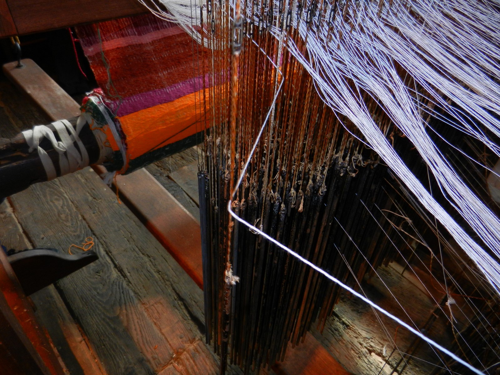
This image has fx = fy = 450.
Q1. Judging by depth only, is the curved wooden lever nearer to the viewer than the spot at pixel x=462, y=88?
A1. nope

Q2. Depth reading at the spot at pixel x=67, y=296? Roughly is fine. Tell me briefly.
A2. Approximately 1.09 meters.

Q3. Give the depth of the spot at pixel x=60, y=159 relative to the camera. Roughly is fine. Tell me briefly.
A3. 0.87 meters or so.

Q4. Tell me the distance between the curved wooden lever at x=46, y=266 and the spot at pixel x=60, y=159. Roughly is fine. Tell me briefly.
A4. 0.32 meters

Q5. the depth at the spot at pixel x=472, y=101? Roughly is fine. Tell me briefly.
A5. Roughly 0.71 meters.

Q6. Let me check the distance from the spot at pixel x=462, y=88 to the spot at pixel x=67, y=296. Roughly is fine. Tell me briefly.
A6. Roughly 0.96 meters.

